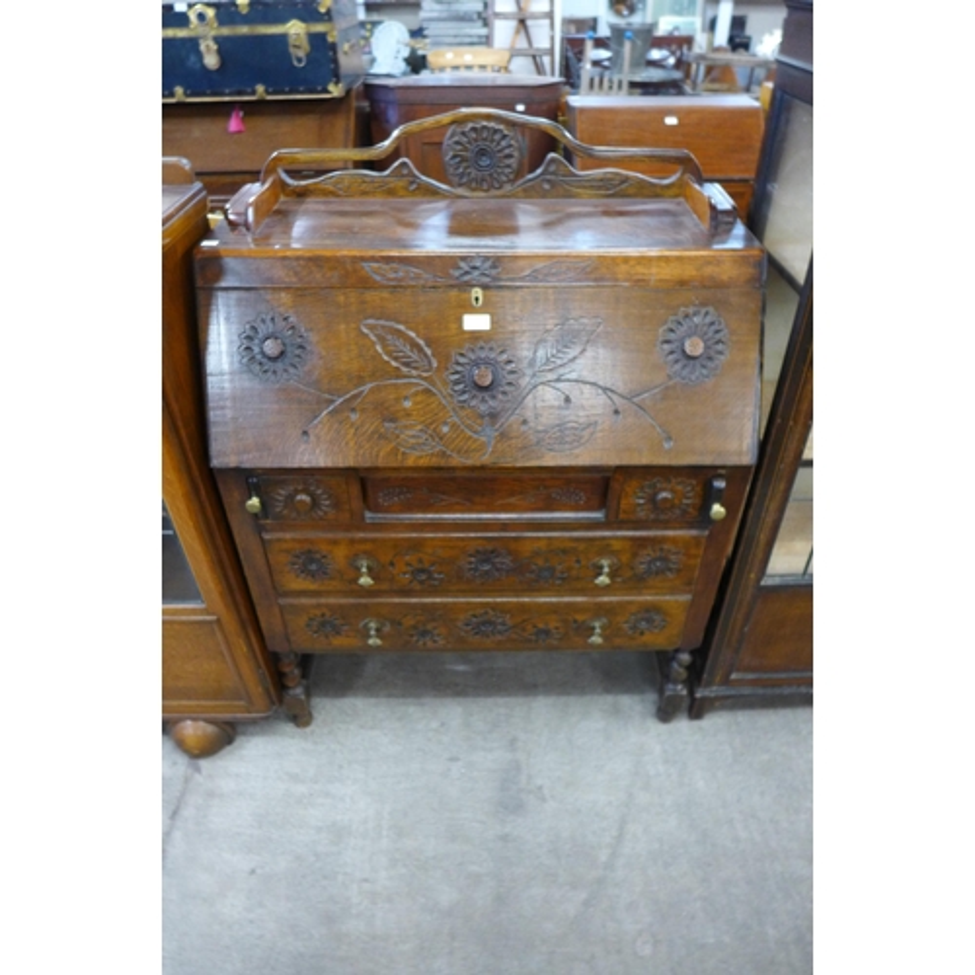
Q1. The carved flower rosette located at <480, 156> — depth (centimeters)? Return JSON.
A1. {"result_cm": 156}

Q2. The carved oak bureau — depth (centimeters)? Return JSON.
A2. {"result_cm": 142}

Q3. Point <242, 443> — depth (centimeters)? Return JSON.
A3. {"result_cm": 143}

